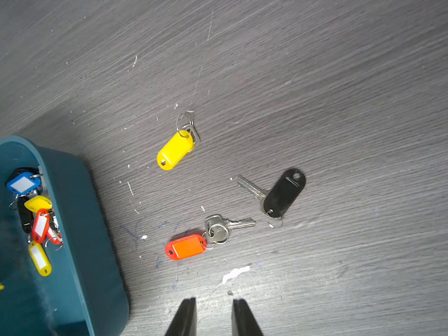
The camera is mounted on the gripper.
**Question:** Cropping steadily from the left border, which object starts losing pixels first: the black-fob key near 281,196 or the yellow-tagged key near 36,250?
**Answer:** the yellow-tagged key

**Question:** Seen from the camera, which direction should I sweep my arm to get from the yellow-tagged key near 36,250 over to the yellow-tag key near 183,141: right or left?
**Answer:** right

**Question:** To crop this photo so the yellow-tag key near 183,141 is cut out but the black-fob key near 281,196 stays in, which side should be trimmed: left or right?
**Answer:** left

